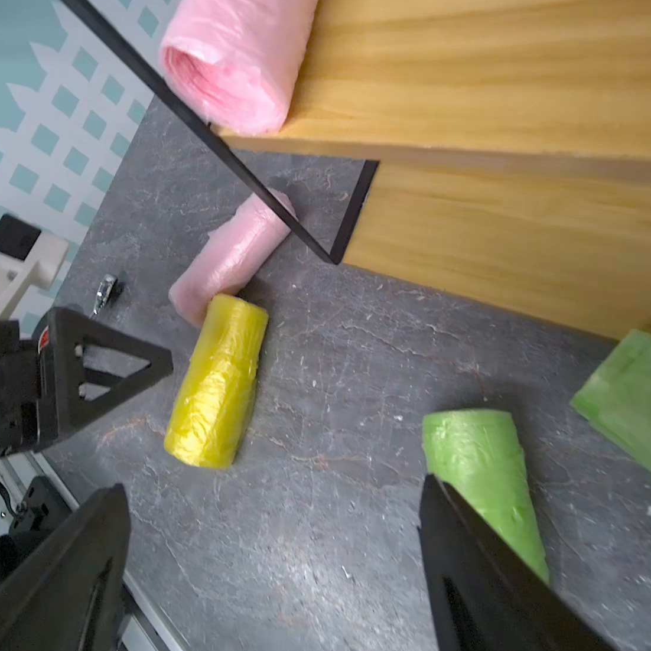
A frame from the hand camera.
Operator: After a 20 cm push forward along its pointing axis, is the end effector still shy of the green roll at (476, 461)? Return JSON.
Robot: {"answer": false}
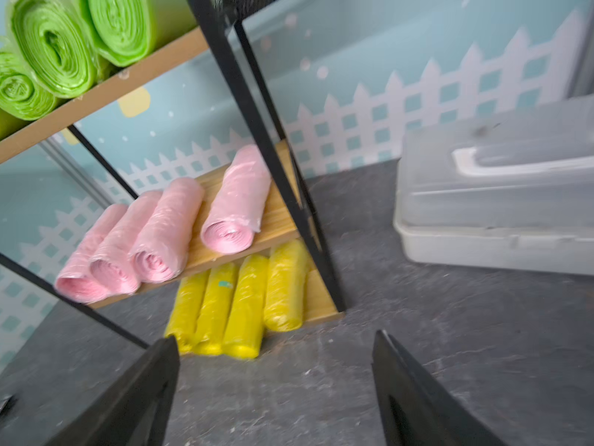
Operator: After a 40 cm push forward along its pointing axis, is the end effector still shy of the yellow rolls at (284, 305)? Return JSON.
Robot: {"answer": false}
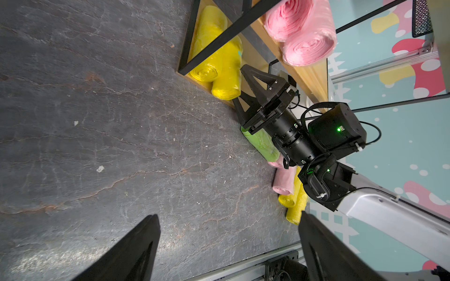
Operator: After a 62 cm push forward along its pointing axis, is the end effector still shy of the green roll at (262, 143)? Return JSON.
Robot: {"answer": false}
